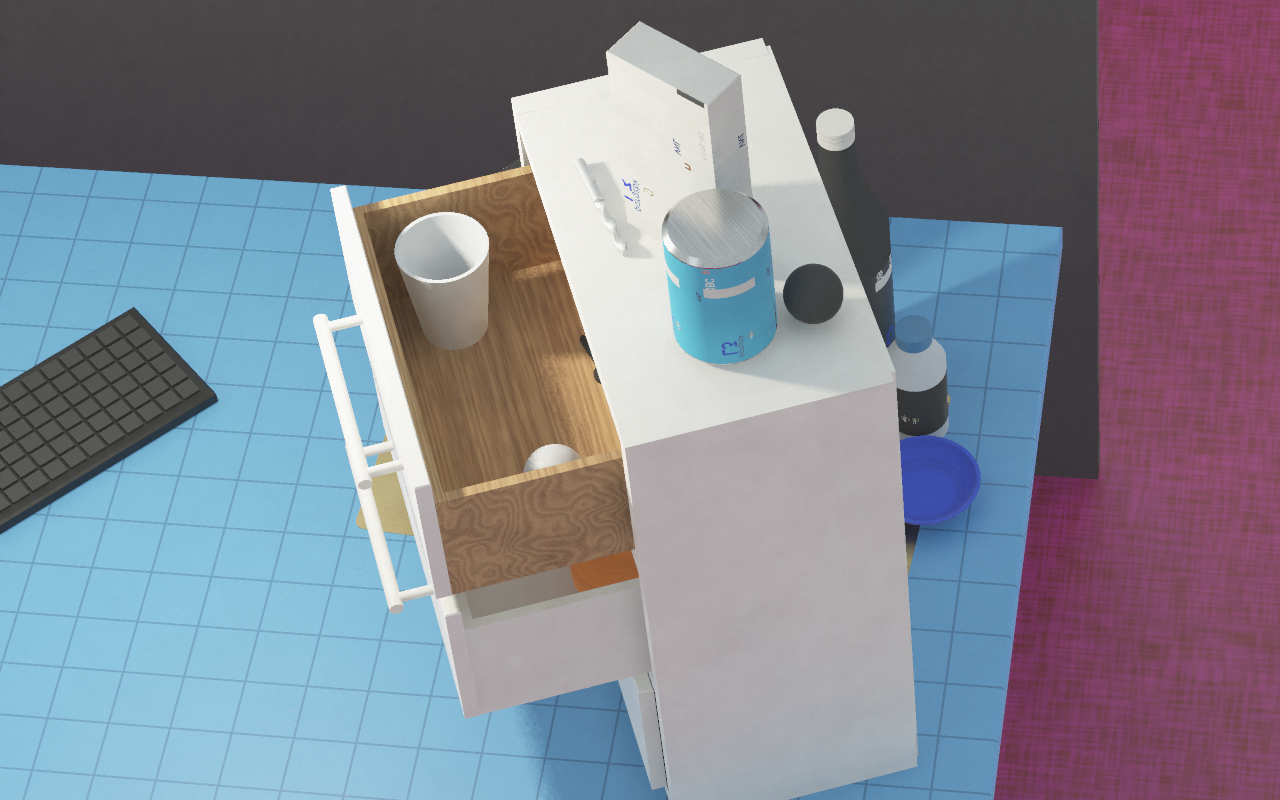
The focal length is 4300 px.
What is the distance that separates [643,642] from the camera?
3.192 meters

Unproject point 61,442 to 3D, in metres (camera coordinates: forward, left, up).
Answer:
(3.613, 0.486, -0.036)

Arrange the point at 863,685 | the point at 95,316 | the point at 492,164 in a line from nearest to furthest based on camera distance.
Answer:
the point at 863,685 → the point at 95,316 → the point at 492,164

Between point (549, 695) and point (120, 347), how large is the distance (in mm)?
654

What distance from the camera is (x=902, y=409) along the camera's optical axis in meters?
3.520

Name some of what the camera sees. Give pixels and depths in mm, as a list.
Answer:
- bottle (919, 379): 3488 mm
- ball (813, 293): 3000 mm

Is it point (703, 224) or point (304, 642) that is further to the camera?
point (304, 642)

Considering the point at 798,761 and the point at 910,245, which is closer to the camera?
the point at 798,761

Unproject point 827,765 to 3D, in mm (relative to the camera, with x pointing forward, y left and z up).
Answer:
(3317, -145, -282)

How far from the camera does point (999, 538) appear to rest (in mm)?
3486

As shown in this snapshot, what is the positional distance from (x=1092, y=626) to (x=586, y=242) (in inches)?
48.84

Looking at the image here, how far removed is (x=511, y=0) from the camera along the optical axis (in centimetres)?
390.8

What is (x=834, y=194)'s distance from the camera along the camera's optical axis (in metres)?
3.423

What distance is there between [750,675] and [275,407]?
2.026 feet

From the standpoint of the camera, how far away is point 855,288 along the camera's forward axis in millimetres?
3050

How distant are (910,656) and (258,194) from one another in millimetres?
866

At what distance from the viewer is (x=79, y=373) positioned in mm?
3661

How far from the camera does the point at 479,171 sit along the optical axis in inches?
161.24
